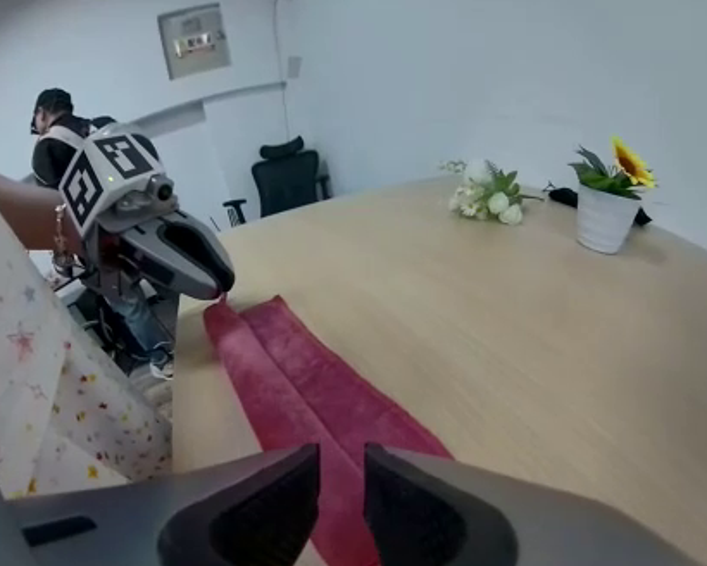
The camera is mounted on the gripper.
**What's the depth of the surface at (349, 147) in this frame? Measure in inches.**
63.8 inches

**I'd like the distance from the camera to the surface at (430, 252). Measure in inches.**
15.2 inches

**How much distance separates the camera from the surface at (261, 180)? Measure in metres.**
1.923 metres

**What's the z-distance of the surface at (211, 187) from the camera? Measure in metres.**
1.964 metres

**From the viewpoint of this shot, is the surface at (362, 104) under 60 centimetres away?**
no

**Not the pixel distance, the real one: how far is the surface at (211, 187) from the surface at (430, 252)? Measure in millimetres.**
2167 millimetres

